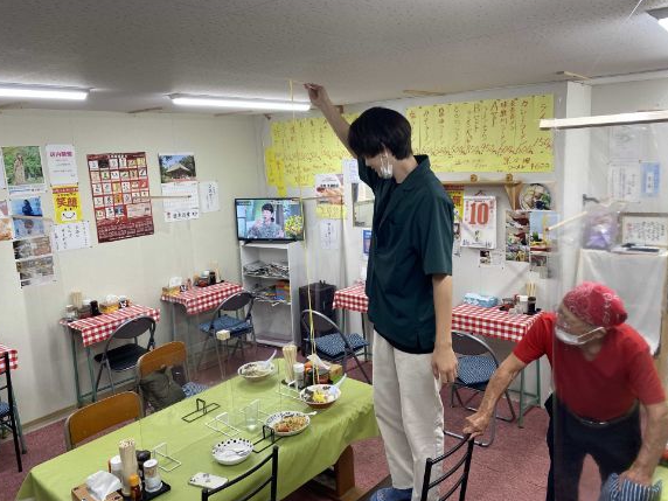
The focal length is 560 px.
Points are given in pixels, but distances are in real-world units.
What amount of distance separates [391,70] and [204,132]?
2908 mm

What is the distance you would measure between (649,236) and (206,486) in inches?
69.1

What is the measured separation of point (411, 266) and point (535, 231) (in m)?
2.51

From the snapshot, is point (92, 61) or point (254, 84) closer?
point (92, 61)

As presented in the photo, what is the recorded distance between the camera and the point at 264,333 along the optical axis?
593cm

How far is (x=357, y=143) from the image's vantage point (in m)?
1.83

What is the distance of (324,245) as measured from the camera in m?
5.49

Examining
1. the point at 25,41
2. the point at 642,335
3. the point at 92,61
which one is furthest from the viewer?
the point at 92,61

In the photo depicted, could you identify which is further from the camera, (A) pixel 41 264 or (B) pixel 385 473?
(A) pixel 41 264

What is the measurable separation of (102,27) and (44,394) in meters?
3.55

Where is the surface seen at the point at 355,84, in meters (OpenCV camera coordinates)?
(0.13, -1.03, 3.44)

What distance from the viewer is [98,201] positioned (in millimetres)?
4621

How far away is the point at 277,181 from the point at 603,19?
4168 mm

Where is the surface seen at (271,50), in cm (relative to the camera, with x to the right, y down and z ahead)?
(-25, -81, 224)

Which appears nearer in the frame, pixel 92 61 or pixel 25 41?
pixel 25 41

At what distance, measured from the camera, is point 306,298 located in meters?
5.39

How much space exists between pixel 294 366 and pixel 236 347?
7.64 ft

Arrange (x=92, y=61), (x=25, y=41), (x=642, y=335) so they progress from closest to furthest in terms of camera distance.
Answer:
(x=642, y=335) → (x=25, y=41) → (x=92, y=61)

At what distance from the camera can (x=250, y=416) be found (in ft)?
8.87

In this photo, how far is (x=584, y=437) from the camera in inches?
57.1

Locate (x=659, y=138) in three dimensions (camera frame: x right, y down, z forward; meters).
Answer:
(0.74, -0.26, 1.26)

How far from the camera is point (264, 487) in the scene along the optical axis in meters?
2.22

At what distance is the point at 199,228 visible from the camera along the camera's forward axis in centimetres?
542
